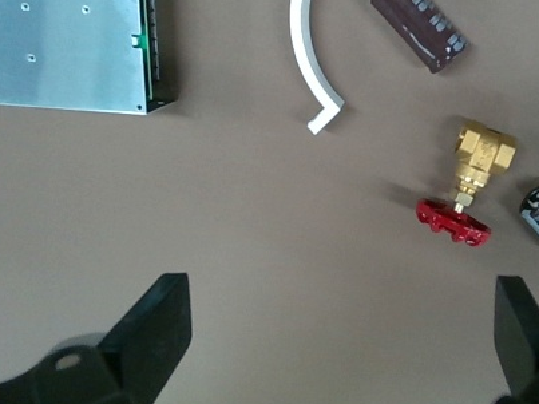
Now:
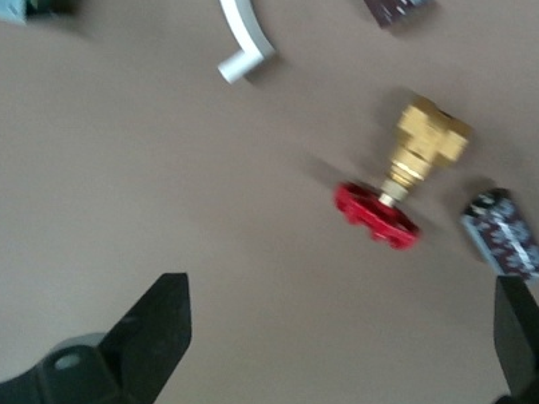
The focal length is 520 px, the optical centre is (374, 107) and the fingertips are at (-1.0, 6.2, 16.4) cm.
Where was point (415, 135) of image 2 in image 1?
[474, 153]
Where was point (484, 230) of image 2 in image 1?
out of view
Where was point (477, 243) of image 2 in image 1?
[538, 231]
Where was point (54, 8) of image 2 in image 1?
[161, 98]
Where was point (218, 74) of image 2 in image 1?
[303, 129]
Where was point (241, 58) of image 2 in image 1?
[322, 113]
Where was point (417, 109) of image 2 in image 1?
[472, 131]
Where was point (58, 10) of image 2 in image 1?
[164, 98]
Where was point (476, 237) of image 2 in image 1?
[536, 226]
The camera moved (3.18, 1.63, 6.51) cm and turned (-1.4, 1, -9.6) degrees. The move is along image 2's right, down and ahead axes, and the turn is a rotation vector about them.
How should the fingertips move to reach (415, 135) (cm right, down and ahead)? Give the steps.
Match in image 1: (474, 153)
Lens distortion: small
With the camera's turn undone = (474, 153) rotated by (1.4, -1, 9.6) degrees = (456, 155)
Disparity in x = 456 - 415 = 41 px
Pixels from centre = 456 - 374 = 82 px
Depth = (focal length × move right - pixels from centre × move ahead) / disparity = (520 × 3.18 - 82 × 6.51) / 41 = (1653.6 - 533.82) / 41 = 1119.78 / 41 = 27.3 cm
Right of the camera = (x - centre x) × depth / focal length = (415 - 374) × 27.3 / 520 = 2.2 cm
Down from the camera = (y - centre y) × depth / focal length = (135 - 107) × 27.3 / 520 = 1.5 cm
From the fingertips = (right, down, depth) - fingertips = (2.2, 1.5, 27.3) - (-1.0, 6.2, 16.4) = (3.2, -4.7, 10.9) cm
If I closed now, would that point be between the fingertips? no
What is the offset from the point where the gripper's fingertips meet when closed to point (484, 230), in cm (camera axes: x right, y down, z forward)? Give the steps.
Match in image 1: out of view, so can't triangulate
Depth by eye ≈ 27.5 cm
Right of the camera = (x - centre x) × depth / focal length = (484 - 374) × 27.5 / 520 = 5.8 cm
Down from the camera = (y - centre y) × depth / focal length = (230 - 107) × 27.5 / 520 = 6.5 cm
From the fingertips = (right, down, depth) - fingertips = (5.8, 6.5, 27.5) - (-1.0, 6.2, 16.4) = (6.8, 0.3, 11.1) cm
If I closed now, would that point be between the fingertips? no
